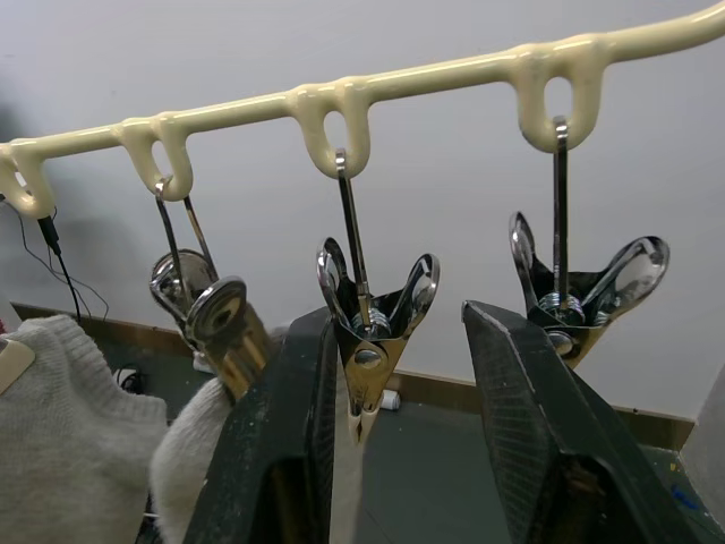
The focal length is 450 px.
**How far does the spot at <306, 392> sit from the spot at <572, 391>? (Unit: m) Roughly is fine. Leave out the unit.**
0.04

**Distance of the spot at <283, 341> from the lens? (Unit: m) Roughly is fine. Leave out the unit.**
0.08

**Find the distance between the spot at <709, 402> and the camera. (Unit: m) Roughly is fine. Leave out the unit.**
0.80

**With the spot at <444, 66> as zero, what's the depth of the spot at <22, 489>? (Unit: m) Roughly is fine. Leave out the unit.**
0.05

**How far does the spot at <306, 392> lie from the point of view of this shot? (Unit: m) Roughly is fine. Leave out the unit.**
0.07

**What's the depth of the spot at <572, 391> in this frame? (Unit: m) Roughly is fine. Leave out the unit.**
0.07

**The spot at <283, 341> to the spot at <444, 66>, how far? (Unit: m) Roughly is fine. Leave out the unit.**
0.08

